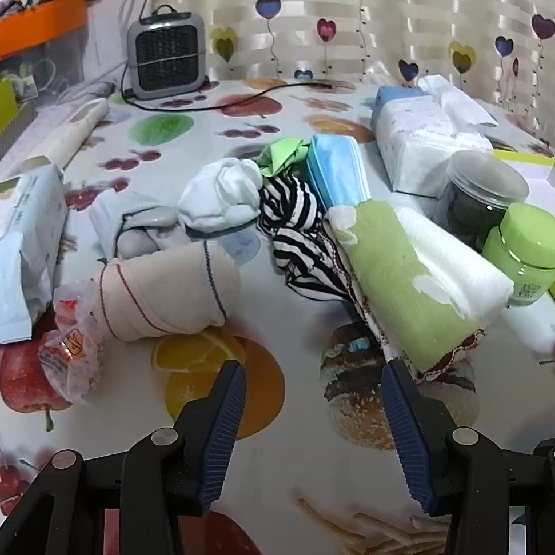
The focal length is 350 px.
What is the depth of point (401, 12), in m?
0.54
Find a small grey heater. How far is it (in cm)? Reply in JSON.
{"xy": [164, 45], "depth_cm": 39.8}
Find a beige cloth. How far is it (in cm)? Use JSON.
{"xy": [180, 290], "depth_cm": 16.6}
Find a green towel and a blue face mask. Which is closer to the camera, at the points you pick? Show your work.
Green towel: pixel (409, 303), depth ~ 17.4 cm
Blue face mask: pixel (333, 158), depth ~ 24.4 cm
Comparison: 17.4 < 24.4
Answer: green towel
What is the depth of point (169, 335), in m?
0.20
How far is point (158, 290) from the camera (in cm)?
16.4
